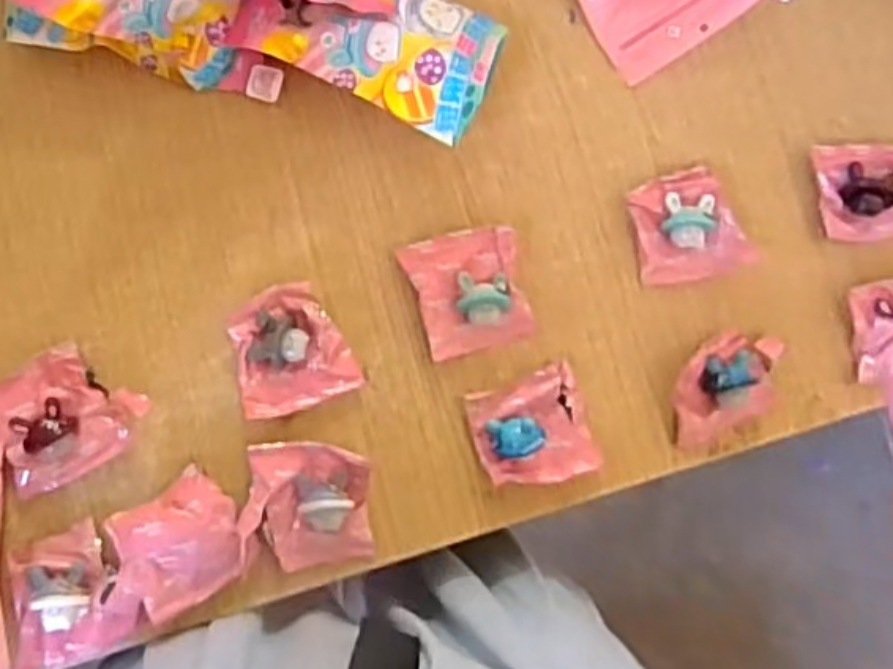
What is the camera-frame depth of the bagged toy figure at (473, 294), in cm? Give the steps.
Edges: (451, 233), (487, 350)
True span across the line of sight ≈ 7.9 cm
Span in the image = sqrt((487 - 451)^2 + (350 - 233)^2) = 122 px
Focal length ≈ 890 px
Depth = focal length * true span / span in the image = 890 * 7.9 / 122 = 57.6 cm
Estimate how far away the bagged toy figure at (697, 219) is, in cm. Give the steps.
Edges: (640, 277), (750, 241)
True span across the line of sight ≈ 7.8 cm
Span in the image = sqrt((750 - 640)^2 + (277 - 241)^2) = 116 px
Depth = focal length * true span / span in the image = 890 * 7.8 / 116 = 59.8 cm
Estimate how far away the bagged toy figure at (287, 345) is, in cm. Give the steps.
Edges: (261, 294), (310, 410)
True span across the line of sight ≈ 7.9 cm
Span in the image = sqrt((310 - 261)^2 + (410 - 294)^2) = 126 px
Depth = focal length * true span / span in the image = 890 * 7.9 / 126 = 55.8 cm
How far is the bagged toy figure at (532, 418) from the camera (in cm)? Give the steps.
Edges: (535, 372), (571, 481)
True span across the line of sight ≈ 7.4 cm
Span in the image = sqrt((571 - 535)^2 + (481 - 372)^2) = 115 px
Depth = focal length * true span / span in the image = 890 * 7.4 / 115 = 57.3 cm
